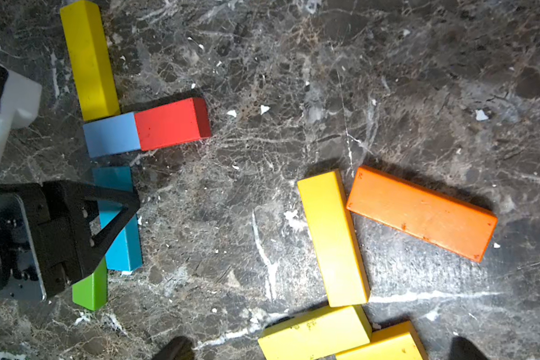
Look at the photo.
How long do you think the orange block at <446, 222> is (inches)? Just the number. 3.5
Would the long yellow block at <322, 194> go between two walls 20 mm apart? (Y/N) N
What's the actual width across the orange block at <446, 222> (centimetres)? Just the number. 3.0
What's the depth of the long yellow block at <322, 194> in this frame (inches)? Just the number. 8.5
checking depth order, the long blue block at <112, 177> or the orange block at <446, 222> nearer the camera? orange block
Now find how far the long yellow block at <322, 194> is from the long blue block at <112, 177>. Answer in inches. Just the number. 7.7
